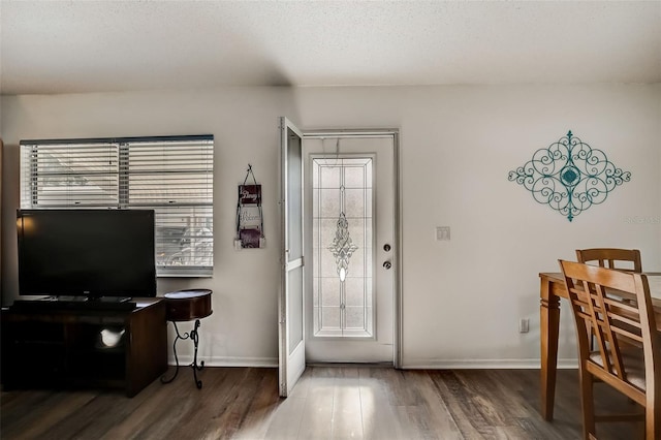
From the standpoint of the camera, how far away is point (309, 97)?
2830 millimetres

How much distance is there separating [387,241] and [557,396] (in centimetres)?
167

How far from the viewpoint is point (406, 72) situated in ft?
8.46

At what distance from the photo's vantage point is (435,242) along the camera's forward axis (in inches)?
110

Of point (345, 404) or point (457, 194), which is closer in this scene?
point (345, 404)

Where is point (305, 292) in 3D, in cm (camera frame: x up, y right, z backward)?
(-65, -23, -287)

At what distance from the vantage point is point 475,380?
2.55 meters

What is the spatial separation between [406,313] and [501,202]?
4.17 ft

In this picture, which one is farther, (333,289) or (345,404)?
(333,289)

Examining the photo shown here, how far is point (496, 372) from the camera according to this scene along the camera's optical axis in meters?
2.69

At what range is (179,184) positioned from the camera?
9.50ft

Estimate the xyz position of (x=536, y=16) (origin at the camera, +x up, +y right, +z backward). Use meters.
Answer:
(1.20, 1.21, -1.88)

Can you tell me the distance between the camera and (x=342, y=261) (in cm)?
289

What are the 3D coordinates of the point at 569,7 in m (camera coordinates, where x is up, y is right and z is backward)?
(1.20, 1.36, -1.81)

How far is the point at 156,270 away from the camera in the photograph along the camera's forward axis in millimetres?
2697

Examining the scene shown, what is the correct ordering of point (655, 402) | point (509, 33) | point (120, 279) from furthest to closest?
1. point (120, 279)
2. point (509, 33)
3. point (655, 402)

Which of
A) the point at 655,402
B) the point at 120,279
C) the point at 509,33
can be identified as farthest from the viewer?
the point at 120,279

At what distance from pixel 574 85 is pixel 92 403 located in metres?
4.57

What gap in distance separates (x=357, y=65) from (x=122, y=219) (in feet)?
7.26

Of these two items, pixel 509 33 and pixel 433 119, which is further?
pixel 433 119

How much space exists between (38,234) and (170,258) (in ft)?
3.22

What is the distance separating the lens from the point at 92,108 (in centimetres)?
296

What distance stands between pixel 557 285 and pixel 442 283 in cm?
93
